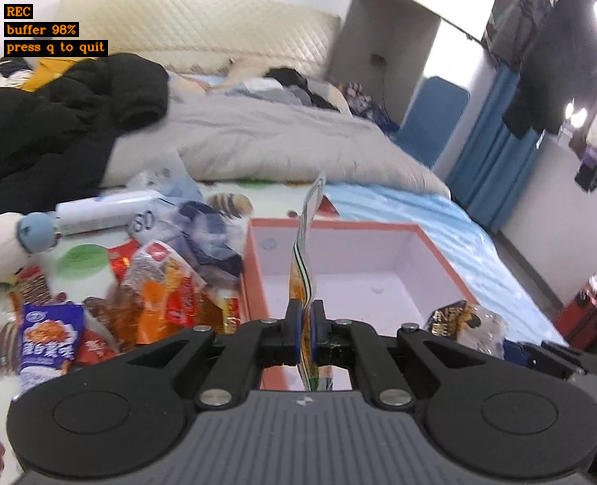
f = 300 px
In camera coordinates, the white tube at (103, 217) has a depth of forty-five centimetres.
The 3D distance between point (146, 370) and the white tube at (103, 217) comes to fifty centimetres.
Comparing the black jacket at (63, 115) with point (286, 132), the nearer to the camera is the black jacket at (63, 115).
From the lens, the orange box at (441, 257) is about forty-five centimetres away.
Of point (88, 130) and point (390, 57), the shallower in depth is point (88, 130).
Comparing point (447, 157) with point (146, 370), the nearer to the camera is point (146, 370).
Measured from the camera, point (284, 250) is forty-seven centimetres away.
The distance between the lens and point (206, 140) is sixty-six centimetres.
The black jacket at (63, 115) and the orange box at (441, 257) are seventy-nine centimetres apart.
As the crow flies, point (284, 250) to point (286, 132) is forty-nine centimetres.
